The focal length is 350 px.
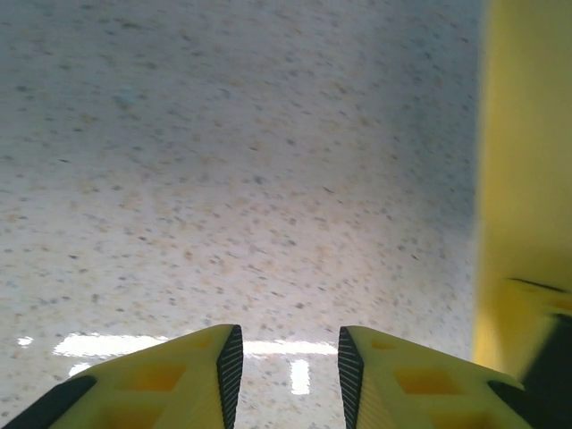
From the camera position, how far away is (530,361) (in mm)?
117

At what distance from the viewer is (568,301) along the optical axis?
0.123 meters

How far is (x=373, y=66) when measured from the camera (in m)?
0.192

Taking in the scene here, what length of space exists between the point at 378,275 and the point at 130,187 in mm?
145

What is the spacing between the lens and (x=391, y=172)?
20.3 cm

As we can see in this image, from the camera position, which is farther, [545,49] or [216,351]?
[545,49]

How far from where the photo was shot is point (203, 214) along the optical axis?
17.5 cm

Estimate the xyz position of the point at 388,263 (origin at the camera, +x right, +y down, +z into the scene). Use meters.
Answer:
(0.062, 0.030, 0.210)

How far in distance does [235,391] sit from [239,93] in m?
0.136

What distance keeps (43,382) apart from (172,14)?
183mm

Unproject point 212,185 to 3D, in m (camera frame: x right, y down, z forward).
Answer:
(-0.037, -0.014, 0.174)

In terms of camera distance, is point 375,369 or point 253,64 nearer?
point 375,369

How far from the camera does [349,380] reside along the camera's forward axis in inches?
3.22

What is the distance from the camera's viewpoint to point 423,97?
20.3cm

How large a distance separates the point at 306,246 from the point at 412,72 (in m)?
0.117

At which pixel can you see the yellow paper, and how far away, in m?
[528, 179], 0.133 m

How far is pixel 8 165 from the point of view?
149 millimetres

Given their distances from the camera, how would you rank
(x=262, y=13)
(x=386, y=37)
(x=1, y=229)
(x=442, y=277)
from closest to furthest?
(x=1, y=229)
(x=262, y=13)
(x=386, y=37)
(x=442, y=277)
